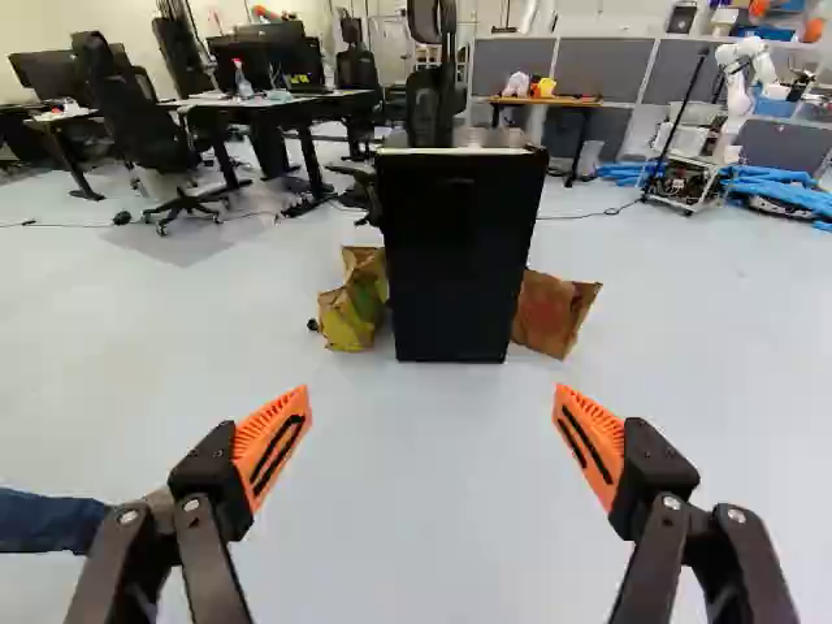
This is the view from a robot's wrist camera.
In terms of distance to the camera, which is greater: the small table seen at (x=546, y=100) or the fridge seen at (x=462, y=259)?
The small table, by depth.
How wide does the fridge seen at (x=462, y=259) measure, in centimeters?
About 45.0 cm across.
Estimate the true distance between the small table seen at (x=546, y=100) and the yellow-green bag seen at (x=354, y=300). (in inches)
~106.6 in
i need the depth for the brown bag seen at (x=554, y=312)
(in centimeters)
Its depth is about 131.0 cm.
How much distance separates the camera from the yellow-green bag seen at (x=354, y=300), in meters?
1.350 m.
